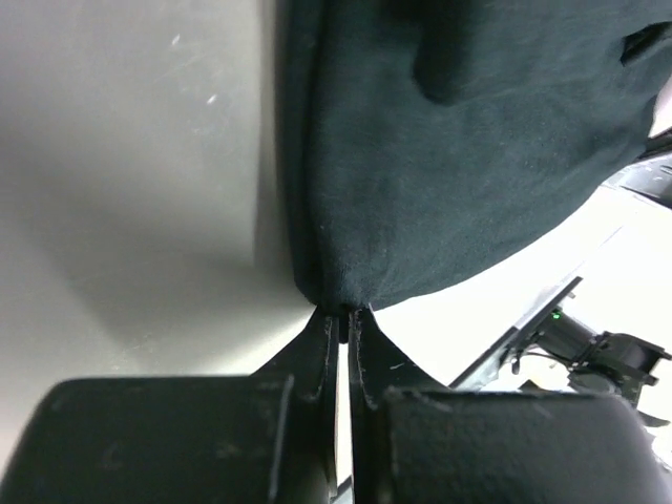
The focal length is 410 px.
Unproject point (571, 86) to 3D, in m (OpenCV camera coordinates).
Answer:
(0.106, -0.076, 0.187)

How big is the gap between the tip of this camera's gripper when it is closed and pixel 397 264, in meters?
0.03

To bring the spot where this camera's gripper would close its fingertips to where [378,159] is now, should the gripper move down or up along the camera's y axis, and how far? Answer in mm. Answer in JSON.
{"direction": "up", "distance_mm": 47}

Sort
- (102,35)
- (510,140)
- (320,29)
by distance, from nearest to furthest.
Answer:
1. (102,35)
2. (320,29)
3. (510,140)

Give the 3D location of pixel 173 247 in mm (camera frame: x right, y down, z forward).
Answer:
(-38, -1, 94)

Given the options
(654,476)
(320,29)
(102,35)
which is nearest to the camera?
(654,476)

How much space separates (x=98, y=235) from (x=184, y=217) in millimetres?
17

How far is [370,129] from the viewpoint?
0.11 metres

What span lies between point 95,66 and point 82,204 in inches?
0.97

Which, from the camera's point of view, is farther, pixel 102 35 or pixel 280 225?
pixel 280 225

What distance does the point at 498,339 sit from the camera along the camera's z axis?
48.6 centimetres

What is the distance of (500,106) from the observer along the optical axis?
0.502 feet

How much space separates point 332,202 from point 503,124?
0.09m

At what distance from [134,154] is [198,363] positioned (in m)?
0.07

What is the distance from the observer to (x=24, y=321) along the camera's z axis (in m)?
0.08

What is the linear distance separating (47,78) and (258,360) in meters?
0.11

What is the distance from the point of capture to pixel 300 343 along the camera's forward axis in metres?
0.10

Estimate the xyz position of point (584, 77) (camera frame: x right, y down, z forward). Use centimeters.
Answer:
(11.2, -8.1, 18.7)

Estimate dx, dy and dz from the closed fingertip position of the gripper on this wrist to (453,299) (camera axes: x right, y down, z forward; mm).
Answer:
(71, 11, 113)

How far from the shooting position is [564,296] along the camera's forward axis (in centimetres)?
60.5

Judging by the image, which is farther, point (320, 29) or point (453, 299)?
point (453, 299)

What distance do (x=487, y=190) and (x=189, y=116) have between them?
0.455 ft

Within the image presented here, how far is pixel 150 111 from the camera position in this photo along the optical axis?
0.07m

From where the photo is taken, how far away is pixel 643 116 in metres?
0.26

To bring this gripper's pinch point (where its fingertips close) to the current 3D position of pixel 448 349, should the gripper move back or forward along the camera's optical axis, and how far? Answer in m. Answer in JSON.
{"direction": "forward", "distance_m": 0.192}

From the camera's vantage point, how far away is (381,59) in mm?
104

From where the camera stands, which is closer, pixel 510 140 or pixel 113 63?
pixel 113 63
